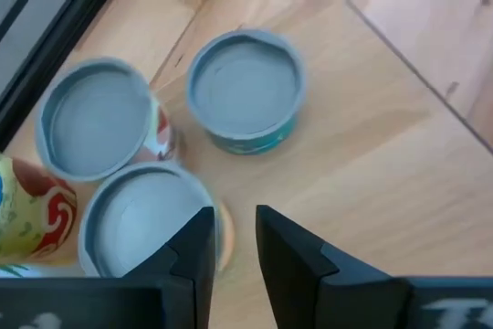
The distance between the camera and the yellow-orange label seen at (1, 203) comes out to 5.7 inches.
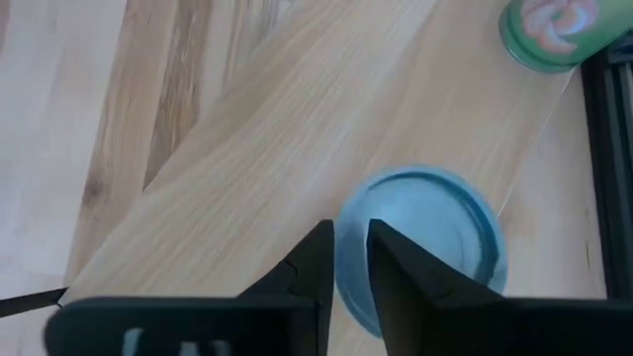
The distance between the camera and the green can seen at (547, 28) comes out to 8.1 inches.
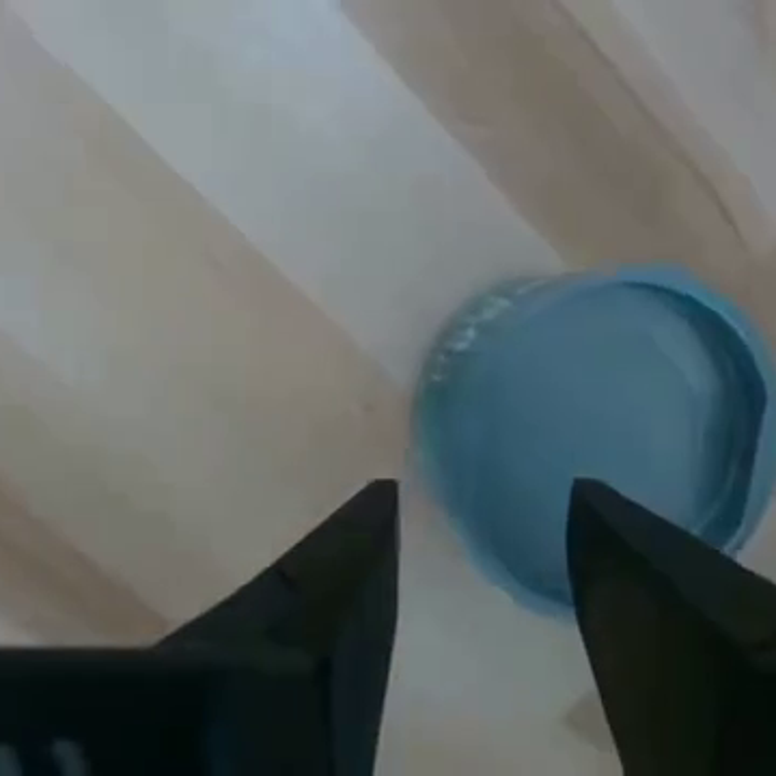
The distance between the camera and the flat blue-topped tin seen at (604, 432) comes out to 5.9 inches.
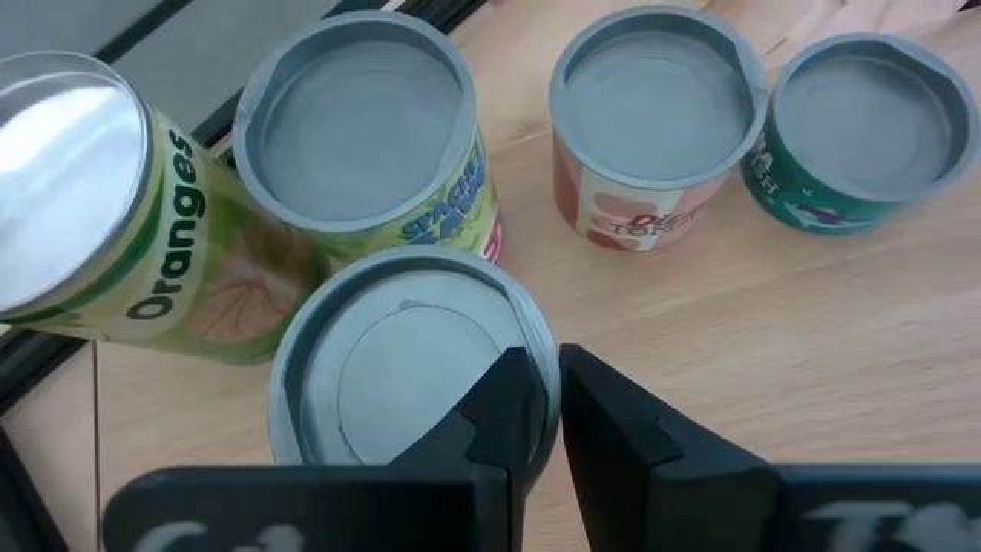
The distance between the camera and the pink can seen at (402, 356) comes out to 4.6 inches.
